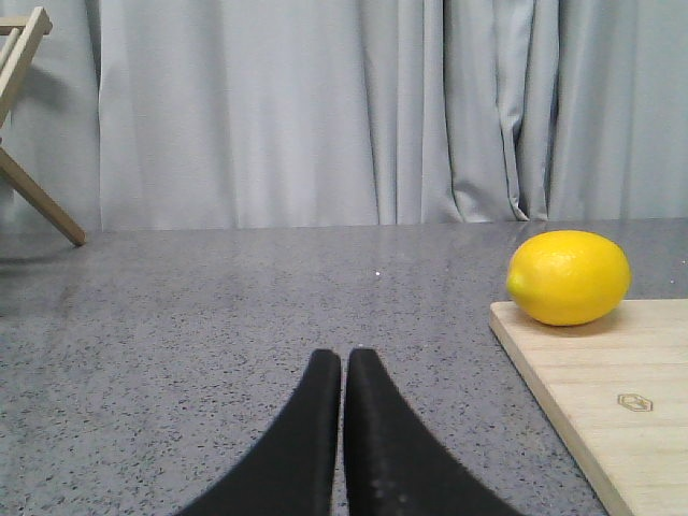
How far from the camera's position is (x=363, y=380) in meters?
0.10

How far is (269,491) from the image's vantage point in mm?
65

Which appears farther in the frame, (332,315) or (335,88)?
(335,88)

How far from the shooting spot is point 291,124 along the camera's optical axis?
706mm

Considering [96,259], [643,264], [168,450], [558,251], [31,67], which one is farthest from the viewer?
[31,67]

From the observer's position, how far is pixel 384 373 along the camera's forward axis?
0.10 meters

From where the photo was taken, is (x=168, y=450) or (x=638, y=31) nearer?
(x=168, y=450)

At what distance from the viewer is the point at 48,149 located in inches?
27.68

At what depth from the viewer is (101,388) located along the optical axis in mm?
343

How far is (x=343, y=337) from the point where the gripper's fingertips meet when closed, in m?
0.29

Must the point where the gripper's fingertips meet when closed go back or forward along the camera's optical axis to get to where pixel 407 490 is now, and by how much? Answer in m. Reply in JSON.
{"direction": "back", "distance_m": 0.050}

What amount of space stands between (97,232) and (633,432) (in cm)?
67.7

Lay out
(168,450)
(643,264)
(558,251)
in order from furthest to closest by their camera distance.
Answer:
(643,264), (558,251), (168,450)

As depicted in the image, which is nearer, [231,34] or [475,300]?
[475,300]

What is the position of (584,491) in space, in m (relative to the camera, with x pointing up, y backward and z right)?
(-0.118, -0.247, 0.111)

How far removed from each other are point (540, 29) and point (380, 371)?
66.5 centimetres

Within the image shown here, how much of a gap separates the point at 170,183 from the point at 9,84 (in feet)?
0.74

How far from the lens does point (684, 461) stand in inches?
9.36

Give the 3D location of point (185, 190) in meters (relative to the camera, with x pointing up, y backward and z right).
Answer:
(0.062, -0.720, -0.216)

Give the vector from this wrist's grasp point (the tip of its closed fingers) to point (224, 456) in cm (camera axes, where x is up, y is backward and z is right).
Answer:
(-8.1, -15.9, -6.2)

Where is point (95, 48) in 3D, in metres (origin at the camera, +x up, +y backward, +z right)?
(0.240, -0.686, -0.320)

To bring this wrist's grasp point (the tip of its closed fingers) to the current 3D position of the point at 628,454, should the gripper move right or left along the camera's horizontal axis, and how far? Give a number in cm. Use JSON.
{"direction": "right", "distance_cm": 12.9}

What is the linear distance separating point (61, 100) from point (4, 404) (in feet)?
1.58

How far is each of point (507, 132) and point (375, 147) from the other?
0.566 ft

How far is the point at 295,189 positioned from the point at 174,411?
0.45m

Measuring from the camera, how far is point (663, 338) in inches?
13.90

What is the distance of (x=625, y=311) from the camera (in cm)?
39.5
